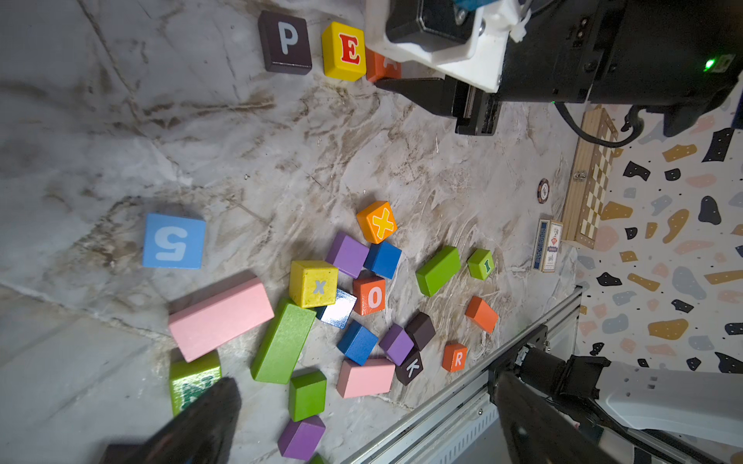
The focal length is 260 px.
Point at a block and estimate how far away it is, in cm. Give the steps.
Location: (210, 323)
Edge pixels: (211, 297), (231, 339)
Apparent size = sqrt((231 - 211)^2 + (339 - 297)^2) = 47 px
Real size ≈ 3.2 cm
Distance from the camera = focal length * real size / apparent size = 260 * 3.2 / 47 = 17.7 cm
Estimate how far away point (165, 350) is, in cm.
17.8
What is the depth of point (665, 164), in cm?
52.3
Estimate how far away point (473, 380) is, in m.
0.42
